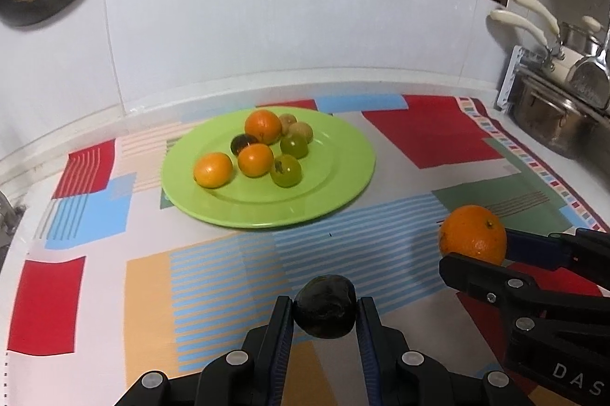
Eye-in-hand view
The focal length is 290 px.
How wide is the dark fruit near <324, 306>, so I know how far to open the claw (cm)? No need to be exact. ~3 cm
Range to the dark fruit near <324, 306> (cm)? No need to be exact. ~11 cm
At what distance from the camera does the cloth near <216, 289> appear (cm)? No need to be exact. ~19 cm
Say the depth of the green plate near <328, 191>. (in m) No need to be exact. ~0.25 m
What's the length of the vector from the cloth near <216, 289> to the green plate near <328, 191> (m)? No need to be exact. ~0.12 m
